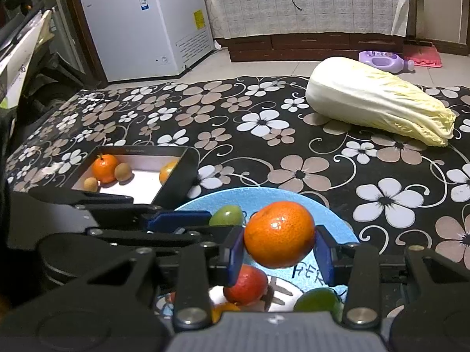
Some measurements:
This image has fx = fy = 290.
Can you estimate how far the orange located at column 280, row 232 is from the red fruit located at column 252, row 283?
About 3.9 in.

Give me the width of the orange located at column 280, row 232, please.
About 1.3 in.

